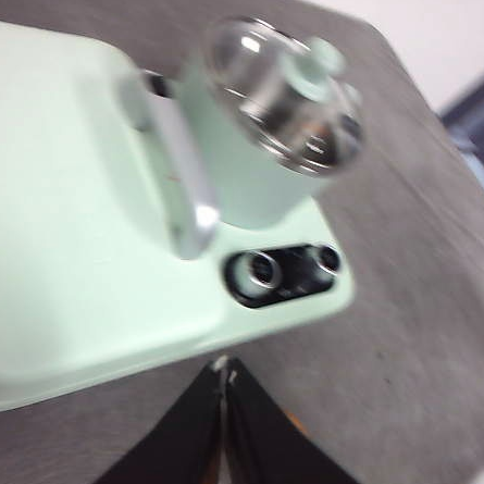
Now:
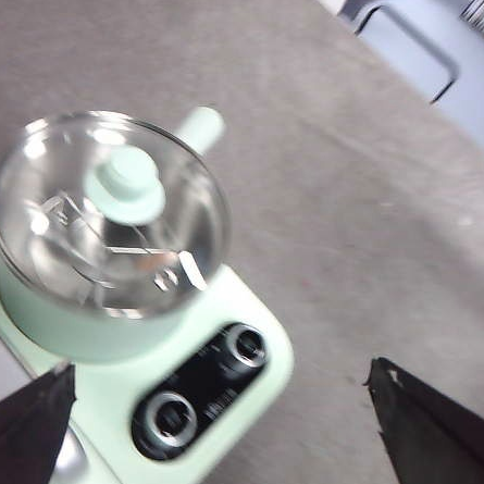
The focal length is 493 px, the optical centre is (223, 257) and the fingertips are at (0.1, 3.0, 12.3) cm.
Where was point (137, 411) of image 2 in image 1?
[231, 260]
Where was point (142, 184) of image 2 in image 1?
[328, 67]
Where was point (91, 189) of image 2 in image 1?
[284, 60]
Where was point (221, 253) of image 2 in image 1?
[344, 160]
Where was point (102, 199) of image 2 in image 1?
[288, 69]
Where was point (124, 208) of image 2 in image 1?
[302, 82]
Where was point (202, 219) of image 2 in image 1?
[331, 133]
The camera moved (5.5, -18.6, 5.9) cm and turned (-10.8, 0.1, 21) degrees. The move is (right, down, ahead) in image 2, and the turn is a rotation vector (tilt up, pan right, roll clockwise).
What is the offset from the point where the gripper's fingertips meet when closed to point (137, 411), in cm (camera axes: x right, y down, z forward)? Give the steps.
In image 1: (231, 260)
Lens distortion: small
Without the rotation = (231, 260) rotated by (10.8, -0.1, -21) degrees = (214, 165)
Parallax in y = 165 - 411 = -246 px
Pixels from centre = 165 - 257 = -92 px
Depth = (focal length * move down - pixels from centre * move ahead) / parallax = (493 * (-18.6) - (-92) * 5.9) / (-246) = (-9169.8 - (-542.8)) / (-246) = -8627 / (-246) = 35.1 cm
Right of the camera = (x - centre x) * depth / focal length = (137 - 223) * 35.1 / 493 = -6.1 cm
Down from the camera = (y - centre y) * depth / focal length = (411 - 257) * 35.1 / 493 = 11.0 cm
From the fingertips = (right, down, depth) - fingertips = (-6.1, 11.0, 35.1) - (0.1, 3.0, 12.3) = (-6.2, 8.0, 22.8) cm
Between the fingers? no
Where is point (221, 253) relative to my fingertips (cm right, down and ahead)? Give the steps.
In image 1: (344, 160)
Lens distortion: small
Without the rotation = (344, 160) rotated by (10.8, -0.1, -21) degrees = (288, 20)
Parallax in y = 20 - 253 = -233 px
Pixels from centre = 20 - 257 = -237 px
Depth = (focal length * move down - pixels from centre * move ahead) / parallax = (493 * (-18.6) - (-237) * 5.9) / (-233) = (-9169.8 - (-1398.3)) / (-233) = -7771.5 / (-233) = 33.4 cm
Right of the camera = (x - centre x) * depth / focal length = (221 - 223) * 33.4 / 493 = -0.1 cm
Down from the camera = (y - centre y) * depth / focal length = (253 - 257) * 33.4 / 493 = -0.3 cm
From the fingertips = (right, down, depth) - fingertips = (-0.1, -0.3, 33.4) - (0.1, 3.0, 12.3) = (-0.2, -3.3, 21.1) cm
Between the fingers? no
